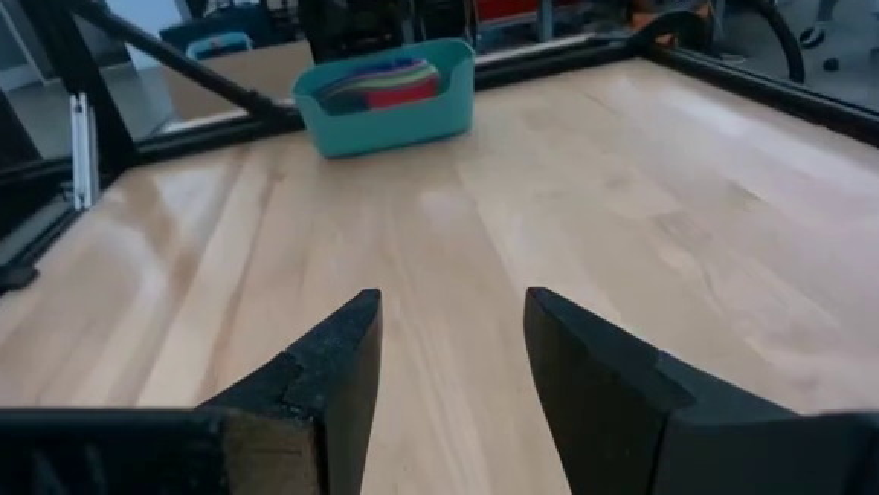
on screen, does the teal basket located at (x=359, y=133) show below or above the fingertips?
above
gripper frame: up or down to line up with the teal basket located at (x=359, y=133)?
down
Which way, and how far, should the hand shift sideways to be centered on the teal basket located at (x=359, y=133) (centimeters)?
5.7 to the left
